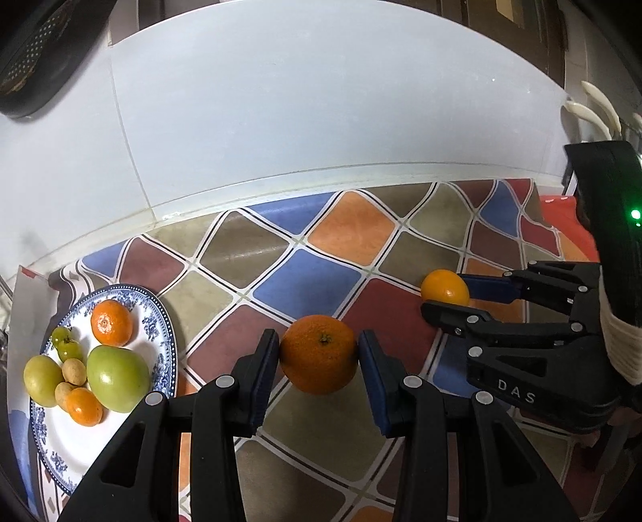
From the camera, how far is the spot at (295, 91)?
0.17 m

From the camera, how far is the spot at (146, 222)?
0.21 m

From the camera, how far is the spot at (236, 274)?
0.21 m

From the camera, how far is the spot at (292, 61)?
0.15 m

From the camera, how far is the spot at (166, 351)?
0.15 m

